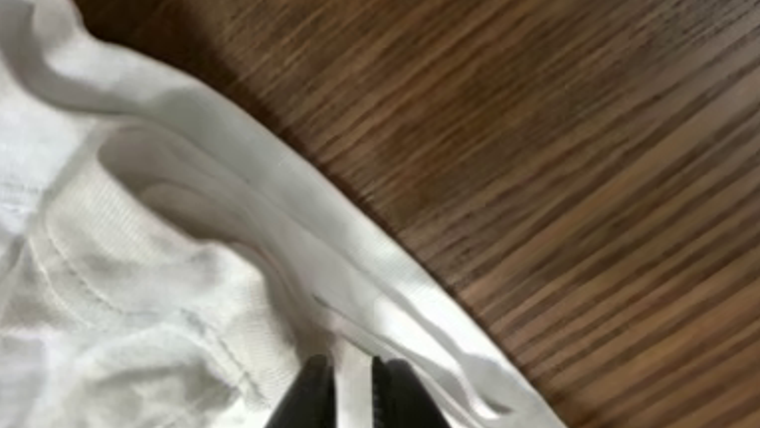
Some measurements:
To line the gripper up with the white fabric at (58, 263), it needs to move 5.3 cm left.
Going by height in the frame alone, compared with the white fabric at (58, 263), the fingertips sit lower.
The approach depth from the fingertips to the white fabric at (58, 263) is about 2.0 cm.
